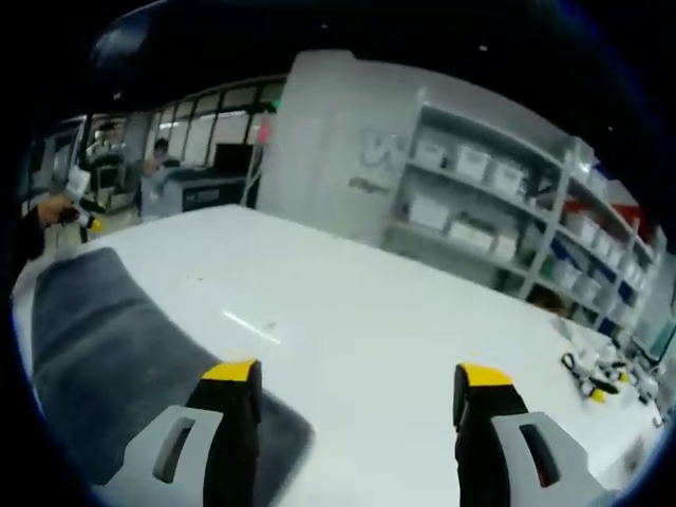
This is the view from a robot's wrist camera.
**How far off is the surface at (338, 214) from whoever took this picture? Use centimetres. Number only.**
261

**Is the surface at (426, 353) more than 20 centimeters from where the picture was taken?**
Yes.

**Tell me the distance from the viewpoint to the surface at (185, 318). Use centimetres. Number only.**
29

